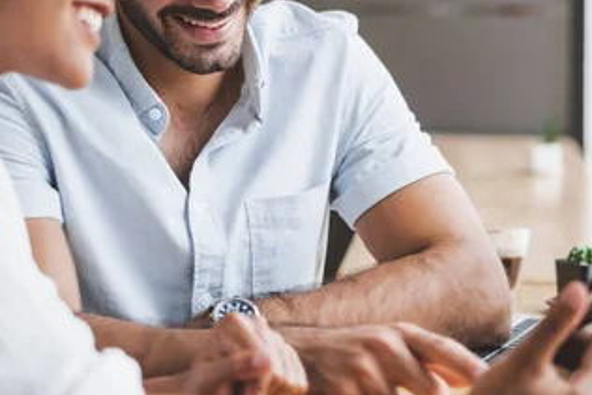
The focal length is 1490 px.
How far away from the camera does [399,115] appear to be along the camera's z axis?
2222 millimetres

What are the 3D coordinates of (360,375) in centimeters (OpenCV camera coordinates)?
(6, 17, 146)

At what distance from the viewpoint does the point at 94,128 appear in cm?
203

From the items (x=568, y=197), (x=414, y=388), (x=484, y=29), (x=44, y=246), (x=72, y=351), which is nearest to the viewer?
(x=72, y=351)

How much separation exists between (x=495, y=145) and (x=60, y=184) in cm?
370

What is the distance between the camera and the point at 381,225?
2.15 m

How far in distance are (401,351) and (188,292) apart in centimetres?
67

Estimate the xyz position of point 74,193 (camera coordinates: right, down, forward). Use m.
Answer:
(-0.30, -0.01, 2.03)

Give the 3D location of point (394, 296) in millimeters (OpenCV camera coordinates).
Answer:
(127, 128, 1913)

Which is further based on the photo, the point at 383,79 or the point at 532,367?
the point at 383,79

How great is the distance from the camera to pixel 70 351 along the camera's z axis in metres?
1.11

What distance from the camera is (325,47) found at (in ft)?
7.22

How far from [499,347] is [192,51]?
0.59 meters

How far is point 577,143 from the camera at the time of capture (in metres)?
5.87

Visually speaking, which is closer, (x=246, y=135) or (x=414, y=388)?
(x=414, y=388)

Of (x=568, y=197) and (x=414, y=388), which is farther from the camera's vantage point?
(x=568, y=197)

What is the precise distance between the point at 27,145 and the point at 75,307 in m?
0.27

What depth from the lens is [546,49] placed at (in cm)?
596

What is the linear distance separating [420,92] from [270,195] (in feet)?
13.1

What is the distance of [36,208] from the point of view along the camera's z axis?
1.96 meters

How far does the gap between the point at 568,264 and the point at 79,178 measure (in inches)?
27.1

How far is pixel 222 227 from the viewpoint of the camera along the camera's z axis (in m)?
2.06

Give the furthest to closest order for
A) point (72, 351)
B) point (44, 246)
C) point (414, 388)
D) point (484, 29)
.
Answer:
1. point (484, 29)
2. point (44, 246)
3. point (414, 388)
4. point (72, 351)
